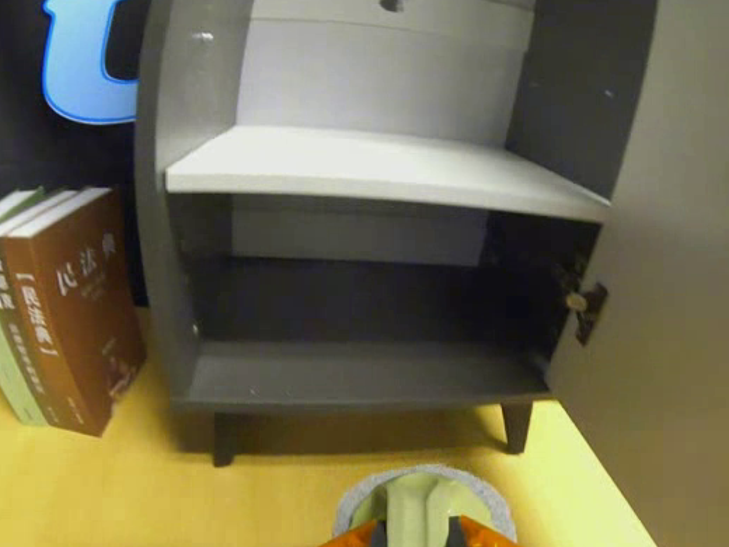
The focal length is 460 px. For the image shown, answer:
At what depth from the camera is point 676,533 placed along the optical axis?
20.5cm

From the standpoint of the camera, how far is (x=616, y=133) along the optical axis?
0.33 m

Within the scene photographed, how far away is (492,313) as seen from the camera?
1.713 feet

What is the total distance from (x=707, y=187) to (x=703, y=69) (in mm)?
100

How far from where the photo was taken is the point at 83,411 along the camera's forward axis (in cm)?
41.5

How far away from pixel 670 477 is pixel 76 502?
54.3 cm

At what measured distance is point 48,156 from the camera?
59.3 centimetres

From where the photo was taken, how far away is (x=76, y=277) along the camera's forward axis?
15.79 inches

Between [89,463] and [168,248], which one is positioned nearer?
[168,248]

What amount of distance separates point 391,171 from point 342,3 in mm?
337

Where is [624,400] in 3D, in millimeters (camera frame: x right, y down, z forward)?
(201, 109, 292)

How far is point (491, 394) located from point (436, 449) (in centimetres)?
13.6

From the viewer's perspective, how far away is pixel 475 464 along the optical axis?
0.45 meters

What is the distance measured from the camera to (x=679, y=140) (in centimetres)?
24.7

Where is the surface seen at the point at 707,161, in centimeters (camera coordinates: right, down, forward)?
(21.9, -9.0, 22.3)

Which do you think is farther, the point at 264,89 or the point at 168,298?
the point at 264,89

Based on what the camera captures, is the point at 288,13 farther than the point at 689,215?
Yes

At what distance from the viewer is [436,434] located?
0.49 meters

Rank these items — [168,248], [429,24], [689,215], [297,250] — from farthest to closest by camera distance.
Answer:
[297,250] → [429,24] → [168,248] → [689,215]

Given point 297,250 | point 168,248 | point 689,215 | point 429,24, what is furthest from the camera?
point 297,250

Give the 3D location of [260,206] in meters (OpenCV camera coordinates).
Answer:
(-0.138, -0.100, 0.573)

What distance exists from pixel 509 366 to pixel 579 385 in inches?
3.46

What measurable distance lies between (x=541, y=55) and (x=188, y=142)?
420 millimetres
